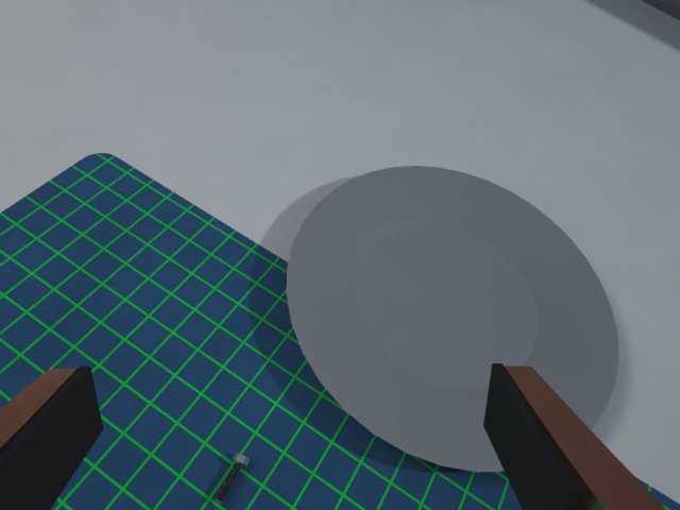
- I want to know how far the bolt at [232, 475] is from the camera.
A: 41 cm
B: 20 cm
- B
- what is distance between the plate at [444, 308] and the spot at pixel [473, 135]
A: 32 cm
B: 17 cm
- B
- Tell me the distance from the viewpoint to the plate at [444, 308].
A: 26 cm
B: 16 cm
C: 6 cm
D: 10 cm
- A
